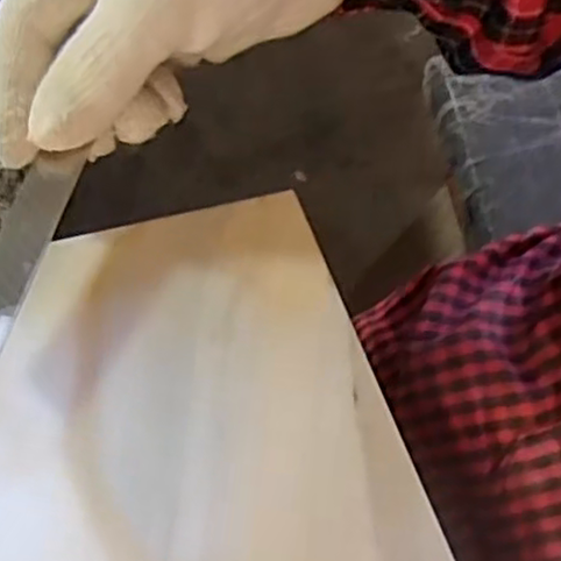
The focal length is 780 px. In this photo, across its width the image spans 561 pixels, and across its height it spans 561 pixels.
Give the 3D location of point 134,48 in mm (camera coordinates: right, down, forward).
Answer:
(-49, -76, 262)

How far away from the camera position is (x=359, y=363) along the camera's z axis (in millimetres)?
299

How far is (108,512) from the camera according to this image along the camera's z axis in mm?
246

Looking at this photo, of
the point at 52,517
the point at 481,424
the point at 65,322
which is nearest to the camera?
the point at 52,517

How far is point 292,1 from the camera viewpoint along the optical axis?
28.3 cm

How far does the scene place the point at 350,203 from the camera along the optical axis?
1.338 m

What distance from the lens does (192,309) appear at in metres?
0.284

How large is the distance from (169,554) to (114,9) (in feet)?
0.588

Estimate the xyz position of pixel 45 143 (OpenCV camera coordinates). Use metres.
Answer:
(-0.081, -0.047, 0.267)

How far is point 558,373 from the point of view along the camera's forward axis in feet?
1.219

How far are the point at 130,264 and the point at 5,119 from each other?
6.7 centimetres

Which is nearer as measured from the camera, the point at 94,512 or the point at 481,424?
the point at 94,512

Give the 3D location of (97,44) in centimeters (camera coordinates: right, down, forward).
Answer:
(-6.1, -7.8, 26.2)

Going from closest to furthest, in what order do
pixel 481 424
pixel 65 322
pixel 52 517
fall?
1. pixel 52 517
2. pixel 65 322
3. pixel 481 424

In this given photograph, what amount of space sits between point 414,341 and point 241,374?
14.2 cm

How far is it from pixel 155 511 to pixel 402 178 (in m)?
1.166

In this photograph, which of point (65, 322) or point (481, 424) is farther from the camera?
point (481, 424)

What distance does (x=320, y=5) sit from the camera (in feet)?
0.972

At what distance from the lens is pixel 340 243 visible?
1319 mm

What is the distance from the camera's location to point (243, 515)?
25.8cm

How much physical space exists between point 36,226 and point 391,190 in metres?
1.137

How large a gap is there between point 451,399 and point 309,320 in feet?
0.350
